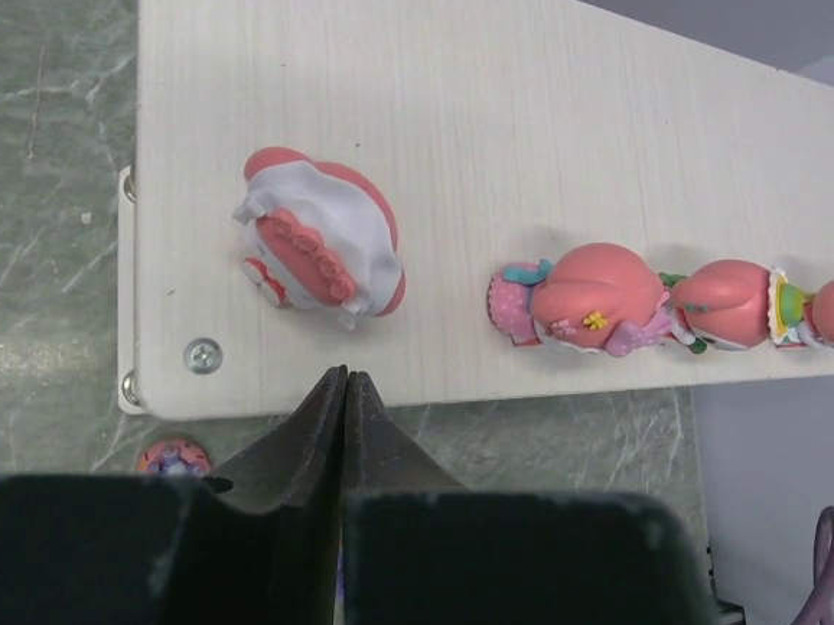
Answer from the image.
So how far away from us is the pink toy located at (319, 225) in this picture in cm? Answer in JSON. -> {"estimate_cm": 14.5}
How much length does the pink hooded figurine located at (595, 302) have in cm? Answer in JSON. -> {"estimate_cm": 6.4}
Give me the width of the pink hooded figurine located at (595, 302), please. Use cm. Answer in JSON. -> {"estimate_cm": 3.8}
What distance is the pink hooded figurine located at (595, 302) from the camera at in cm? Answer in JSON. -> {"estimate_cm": 18.7}
